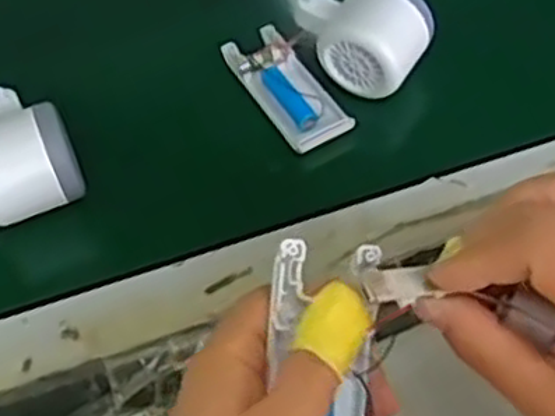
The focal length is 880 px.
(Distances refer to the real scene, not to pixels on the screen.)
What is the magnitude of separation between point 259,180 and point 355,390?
200 mm

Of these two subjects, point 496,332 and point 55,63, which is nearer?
point 496,332

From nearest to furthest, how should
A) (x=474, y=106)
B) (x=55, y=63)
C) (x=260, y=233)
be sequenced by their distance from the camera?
1. (x=260, y=233)
2. (x=55, y=63)
3. (x=474, y=106)

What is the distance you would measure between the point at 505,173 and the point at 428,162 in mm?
795

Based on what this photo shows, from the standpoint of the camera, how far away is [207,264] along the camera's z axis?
1.596 feet

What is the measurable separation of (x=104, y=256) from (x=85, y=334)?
0.065 metres

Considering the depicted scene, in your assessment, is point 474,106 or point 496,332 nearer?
point 496,332

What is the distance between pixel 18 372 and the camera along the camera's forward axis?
46.1 centimetres

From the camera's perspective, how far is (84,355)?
46.3cm

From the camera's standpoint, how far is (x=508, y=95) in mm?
1203

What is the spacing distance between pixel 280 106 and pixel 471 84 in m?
0.730

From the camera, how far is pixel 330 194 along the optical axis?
1.791ft

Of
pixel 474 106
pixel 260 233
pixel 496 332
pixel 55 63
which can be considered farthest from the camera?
pixel 474 106

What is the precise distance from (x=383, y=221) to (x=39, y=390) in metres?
0.200

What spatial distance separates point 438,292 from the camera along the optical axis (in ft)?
1.018

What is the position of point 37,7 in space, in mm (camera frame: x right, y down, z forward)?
(-236, -198, 857)

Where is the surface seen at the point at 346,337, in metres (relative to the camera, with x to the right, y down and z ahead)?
(0.024, 0.044, 0.310)

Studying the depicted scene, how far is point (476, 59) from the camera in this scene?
1186mm

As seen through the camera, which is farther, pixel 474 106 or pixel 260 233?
pixel 474 106

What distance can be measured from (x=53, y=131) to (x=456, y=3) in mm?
783

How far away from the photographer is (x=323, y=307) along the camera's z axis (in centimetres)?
31.4

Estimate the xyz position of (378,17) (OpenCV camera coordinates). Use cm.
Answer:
(6.0, -11.3, 51.0)

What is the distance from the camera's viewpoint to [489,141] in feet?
4.156
